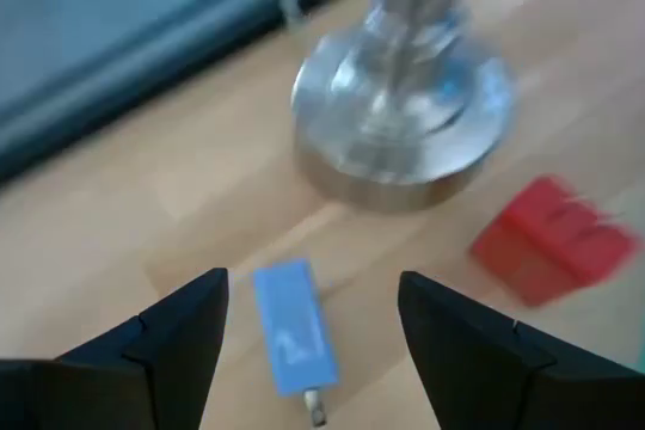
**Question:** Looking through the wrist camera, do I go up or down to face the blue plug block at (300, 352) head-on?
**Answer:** Down.

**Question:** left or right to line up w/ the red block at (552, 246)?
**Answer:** Right.

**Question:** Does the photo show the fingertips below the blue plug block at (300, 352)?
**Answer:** No.

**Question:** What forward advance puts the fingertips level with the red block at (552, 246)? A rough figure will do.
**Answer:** 50 millimeters.

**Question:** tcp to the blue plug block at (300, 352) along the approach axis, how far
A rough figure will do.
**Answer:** 36 millimeters.

